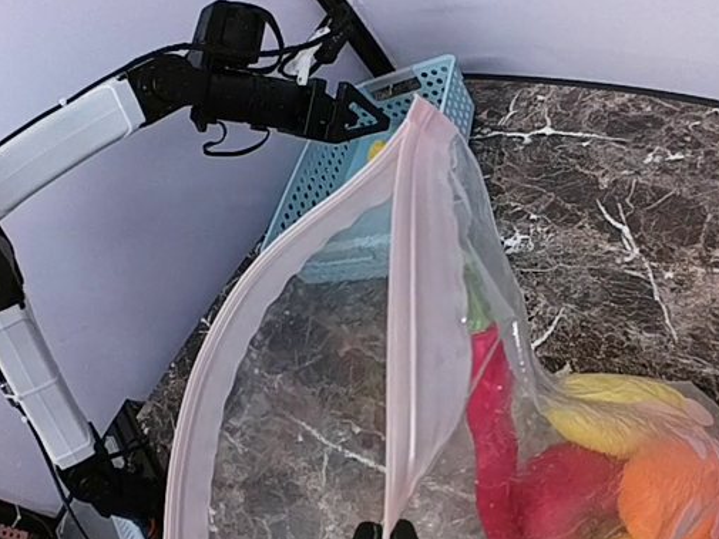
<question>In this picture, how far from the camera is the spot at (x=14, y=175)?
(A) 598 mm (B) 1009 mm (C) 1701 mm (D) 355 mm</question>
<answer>D</answer>
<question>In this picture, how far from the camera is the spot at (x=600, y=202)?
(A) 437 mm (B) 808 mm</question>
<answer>A</answer>
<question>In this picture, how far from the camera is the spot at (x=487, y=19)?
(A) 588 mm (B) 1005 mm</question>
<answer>A</answer>
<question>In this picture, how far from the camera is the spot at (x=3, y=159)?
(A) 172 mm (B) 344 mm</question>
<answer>B</answer>
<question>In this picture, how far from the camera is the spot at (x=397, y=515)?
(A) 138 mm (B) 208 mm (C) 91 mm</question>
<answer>C</answer>
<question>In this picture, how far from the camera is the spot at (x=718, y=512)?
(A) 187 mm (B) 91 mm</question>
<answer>A</answer>
